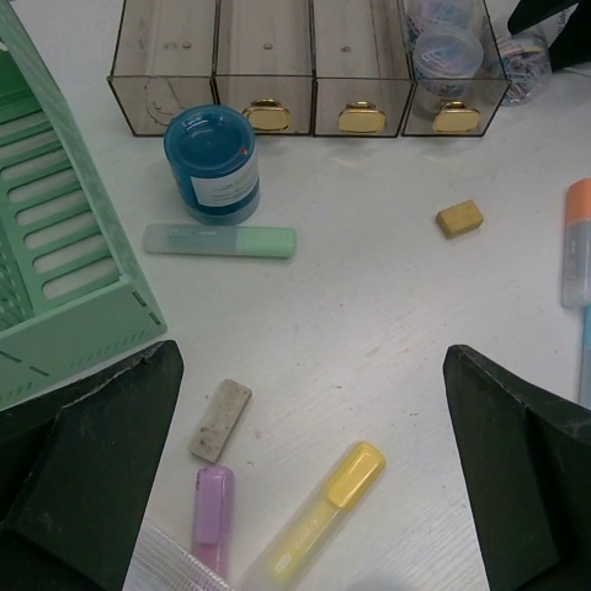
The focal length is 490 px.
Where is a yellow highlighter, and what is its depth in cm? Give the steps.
Pixel: (297, 544)
Endpoints: (298, 511), (330, 536)
Size in pixels = sqrt((330 - 298)**2 + (536 - 511)**2) = 41 px
Real size ~ 2.6 cm
Distance = focal length * real size / size in pixels = 490 * 2.6 / 41 = 31.1 cm
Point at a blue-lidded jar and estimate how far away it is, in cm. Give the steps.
Pixel: (209, 140)
Endpoints: (205, 105), (218, 224)
Size in pixels = sqrt((218 - 205)**2 + (224 - 105)**2) = 120 px
Real size ~ 8.8 cm
Distance = focal length * real size / size in pixels = 490 * 8.8 / 120 = 35.9 cm
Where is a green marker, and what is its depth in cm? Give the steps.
Pixel: (166, 239)
Endpoints: (144, 237), (296, 243)
Size in pixels = sqrt((296 - 144)**2 + (243 - 237)**2) = 152 px
Real size ~ 11.9 cm
Distance = focal length * real size / size in pixels = 490 * 11.9 / 152 = 38.4 cm
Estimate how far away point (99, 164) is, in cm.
41.0
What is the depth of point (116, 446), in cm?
10.7
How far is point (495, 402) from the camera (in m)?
0.10
